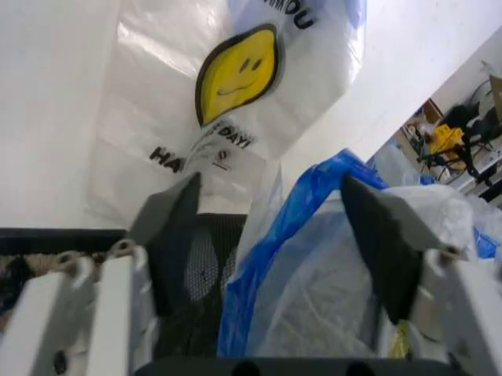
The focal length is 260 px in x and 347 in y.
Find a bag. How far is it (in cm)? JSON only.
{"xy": [216, 82], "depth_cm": 25.8}
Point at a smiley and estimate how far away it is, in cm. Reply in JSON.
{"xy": [238, 74], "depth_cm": 27.9}
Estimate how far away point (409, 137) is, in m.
3.260
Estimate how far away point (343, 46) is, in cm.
32.0
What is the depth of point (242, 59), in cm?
26.6
